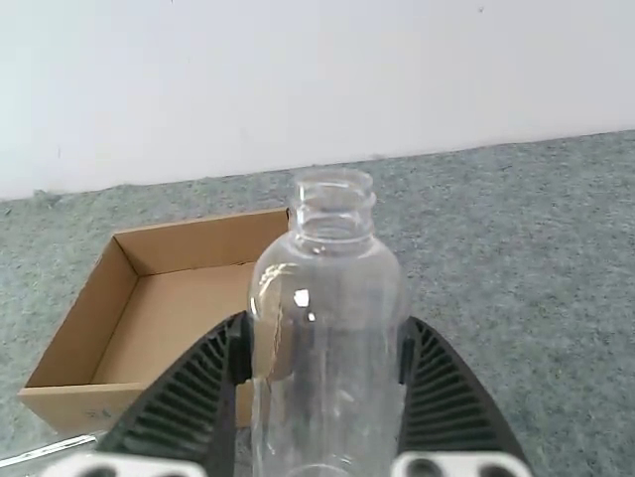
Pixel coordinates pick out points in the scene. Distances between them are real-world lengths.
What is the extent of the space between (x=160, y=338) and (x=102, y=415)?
0.262 feet

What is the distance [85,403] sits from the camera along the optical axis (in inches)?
10.21

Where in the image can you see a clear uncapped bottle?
(326, 299)

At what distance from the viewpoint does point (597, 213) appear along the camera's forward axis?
34.5 cm

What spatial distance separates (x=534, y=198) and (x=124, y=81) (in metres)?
0.39

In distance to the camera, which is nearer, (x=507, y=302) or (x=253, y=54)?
(x=507, y=302)

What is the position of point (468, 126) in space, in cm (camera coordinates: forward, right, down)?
(43.9, 13.9, -11.0)

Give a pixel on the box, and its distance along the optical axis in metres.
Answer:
[84,318], 0.332 metres

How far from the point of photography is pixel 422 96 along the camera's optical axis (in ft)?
1.39

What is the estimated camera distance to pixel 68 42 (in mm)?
416

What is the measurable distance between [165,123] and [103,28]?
10.0 centimetres

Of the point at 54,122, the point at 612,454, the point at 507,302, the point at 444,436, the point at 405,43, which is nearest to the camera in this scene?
the point at 444,436

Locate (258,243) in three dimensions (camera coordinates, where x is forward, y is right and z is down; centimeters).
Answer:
(37.9, -5.8, 0.4)

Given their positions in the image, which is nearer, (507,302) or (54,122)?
(507,302)

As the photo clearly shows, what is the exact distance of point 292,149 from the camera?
18.76 inches

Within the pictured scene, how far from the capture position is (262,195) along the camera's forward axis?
1.513 ft

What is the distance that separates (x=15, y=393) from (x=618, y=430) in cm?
40.0

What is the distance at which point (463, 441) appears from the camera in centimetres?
8.3

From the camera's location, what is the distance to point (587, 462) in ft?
0.74
